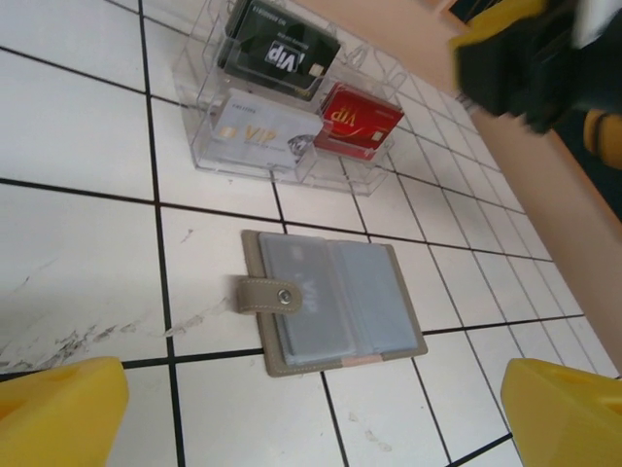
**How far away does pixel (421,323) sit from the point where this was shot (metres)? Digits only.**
0.350

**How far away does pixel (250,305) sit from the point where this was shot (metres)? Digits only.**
0.231

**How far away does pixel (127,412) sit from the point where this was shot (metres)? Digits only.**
0.177

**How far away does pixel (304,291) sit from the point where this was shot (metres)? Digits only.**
0.272

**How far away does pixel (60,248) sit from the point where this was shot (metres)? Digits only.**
0.196

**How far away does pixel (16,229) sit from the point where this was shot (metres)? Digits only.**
0.188

